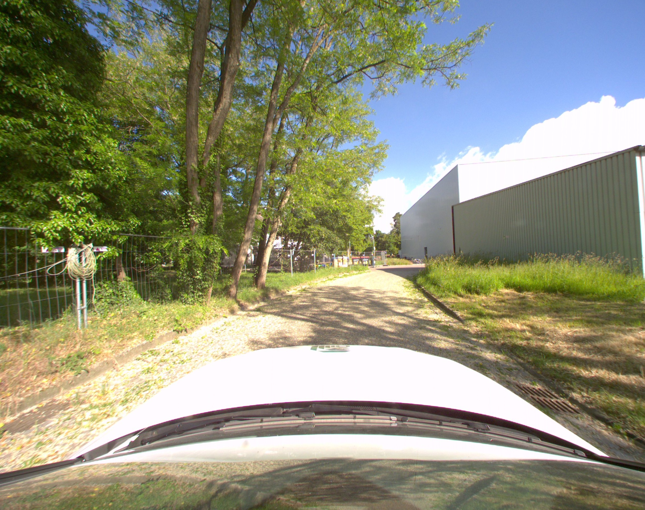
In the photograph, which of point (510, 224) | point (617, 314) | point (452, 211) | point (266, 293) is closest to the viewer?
point (617, 314)

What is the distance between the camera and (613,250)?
8346 mm

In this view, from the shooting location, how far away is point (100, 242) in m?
4.46

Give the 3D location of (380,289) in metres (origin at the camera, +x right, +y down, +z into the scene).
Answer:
(2.40, 1.58, 10.84)

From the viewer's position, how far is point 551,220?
35.6 ft

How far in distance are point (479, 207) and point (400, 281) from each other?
28.3ft

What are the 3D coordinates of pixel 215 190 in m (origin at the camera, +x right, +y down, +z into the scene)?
(-2.68, -1.50, 5.80)

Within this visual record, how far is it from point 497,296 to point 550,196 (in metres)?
7.16

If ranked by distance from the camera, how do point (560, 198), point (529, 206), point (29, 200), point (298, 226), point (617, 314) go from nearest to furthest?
point (29, 200)
point (617, 314)
point (560, 198)
point (529, 206)
point (298, 226)

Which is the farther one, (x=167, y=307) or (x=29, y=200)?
(x=167, y=307)

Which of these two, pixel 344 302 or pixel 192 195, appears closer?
pixel 192 195

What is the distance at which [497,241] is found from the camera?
1511cm

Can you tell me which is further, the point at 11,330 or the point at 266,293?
the point at 266,293

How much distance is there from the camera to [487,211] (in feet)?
52.8

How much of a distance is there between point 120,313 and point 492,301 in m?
9.46

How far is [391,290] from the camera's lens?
411 inches

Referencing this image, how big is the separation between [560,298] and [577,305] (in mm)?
1051

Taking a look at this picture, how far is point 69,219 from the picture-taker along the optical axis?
382 cm

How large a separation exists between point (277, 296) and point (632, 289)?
10.5 meters

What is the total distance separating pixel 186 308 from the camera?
6.09m

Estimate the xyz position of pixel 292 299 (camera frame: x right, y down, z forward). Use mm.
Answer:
(-1294, 1680, 8956)

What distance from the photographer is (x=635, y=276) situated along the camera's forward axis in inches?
302

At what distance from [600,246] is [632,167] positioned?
105 inches
